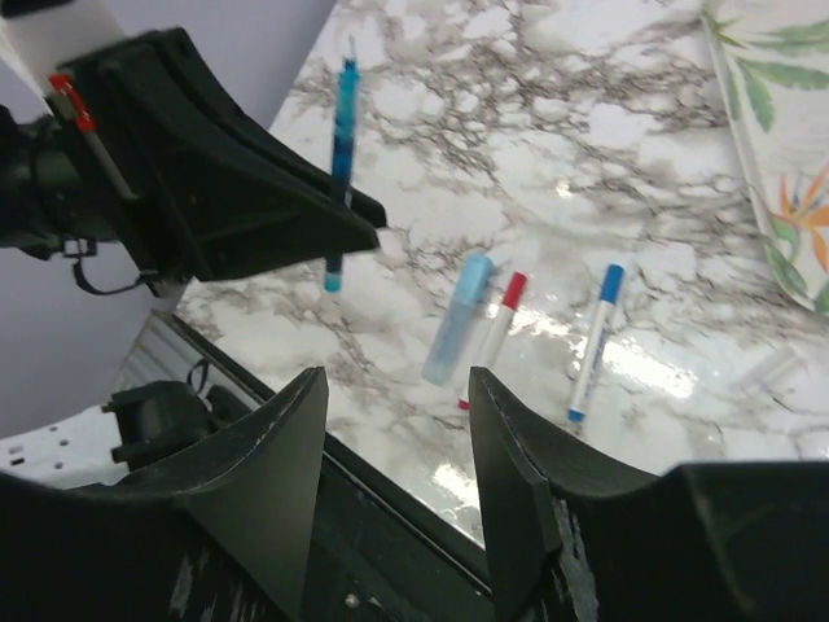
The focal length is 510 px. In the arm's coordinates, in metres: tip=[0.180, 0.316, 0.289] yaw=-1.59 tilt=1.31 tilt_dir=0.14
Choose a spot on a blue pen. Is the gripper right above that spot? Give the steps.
Blue pen: at (350, 77)
Where the gripper would land: (600, 464)
Offset right in the picture ≈ -0.009 m
Offset up in the picture ≈ 0.109 m
Picture right, in the arm's axes = (cos(yaw), sin(yaw)) = (cos(-1.59), sin(-1.59)) = (-0.019, -1.000)
Picture up, in the arm's axes = (-sin(yaw), cos(yaw)) = (1.000, -0.019)
Move = offset right × picture right + offset up × picture up = -0.009 × (-0.019, -1.000) + 0.109 × (1.000, -0.019) = (0.109, 0.007) m
Target = tip + move = (0.180, 0.316) + (0.109, 0.007) = (0.289, 0.323) m
Distance to move = √(0.109² + 0.007²) = 0.109 m
Lined up (within 0.02 m)? 0.109 ≥ 0.02, so no
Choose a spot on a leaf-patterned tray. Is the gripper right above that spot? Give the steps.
Leaf-patterned tray: at (770, 44)
Where the gripper would land: (600, 464)
Offset right in the picture ≈ 0.172 m
Offset up in the picture ≈ 0.293 m
Picture right, in the arm's axes = (cos(yaw), sin(yaw)) = (cos(-1.59), sin(-1.59)) = (-0.019, -1.000)
Picture up, in the arm's axes = (-sin(yaw), cos(yaw)) = (1.000, -0.019)
Move = offset right × picture right + offset up × picture up = 0.172 × (-0.019, -1.000) + 0.293 × (1.000, -0.019) = (0.290, -0.178) m
Target = tip + move = (0.180, 0.316) + (0.290, -0.178) = (0.470, 0.138) m
Distance to move = √(0.290² + (-0.178)²) = 0.340 m
Lined up (within 0.02 m)? 0.340 ≥ 0.02, so no
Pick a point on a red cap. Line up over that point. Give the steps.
Red cap: at (511, 301)
Where the gripper would land: (600, 464)
Offset right in the picture ≈ -0.052 m
Offset up in the picture ≈ 0.134 m
Picture right, in the arm's axes = (cos(yaw), sin(yaw)) = (cos(-1.59), sin(-1.59)) = (-0.019, -1.000)
Picture up, in the arm's axes = (-sin(yaw), cos(yaw)) = (1.000, -0.019)
Move = offset right × picture right + offset up × picture up = -0.052 × (-0.019, -1.000) + 0.134 × (1.000, -0.019) = (0.135, 0.049) m
Target = tip + move = (0.180, 0.316) + (0.135, 0.049) = (0.315, 0.365) m
Distance to move = √(0.135² + 0.049²) = 0.144 m
Lined up to begin with (within 0.02 m)? 0.144 ≥ 0.02, so no
